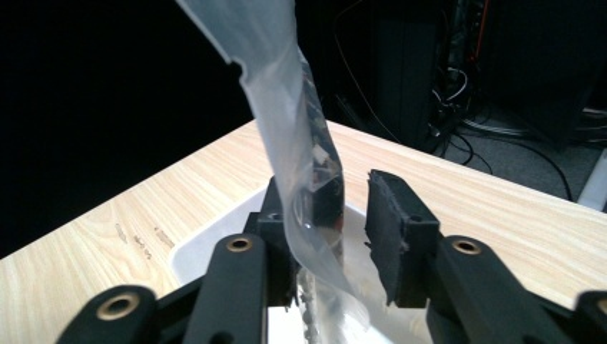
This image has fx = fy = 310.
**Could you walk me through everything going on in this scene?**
A black gripper is positioned over a light wood-grain table, with a translucent plastic bag or wrapper hanging in front of the camera between its jaws. A white container sits on the table beneath it. Behind the table the area is dark, with some loose cables on a grey floor at the right.

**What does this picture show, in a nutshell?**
It shows a black gripper with a piece of clear plastic packaging between its jaws, above a white container on a wooden-looking table.

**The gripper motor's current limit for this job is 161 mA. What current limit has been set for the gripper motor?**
The gripper motor's current limit is 161 mA.

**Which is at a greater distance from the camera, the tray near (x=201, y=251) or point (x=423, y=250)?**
the tray near (x=201, y=251)

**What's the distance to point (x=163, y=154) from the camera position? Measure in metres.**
roughly 1.010 metres

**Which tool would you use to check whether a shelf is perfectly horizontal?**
A spirit level

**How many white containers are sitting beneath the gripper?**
Just one

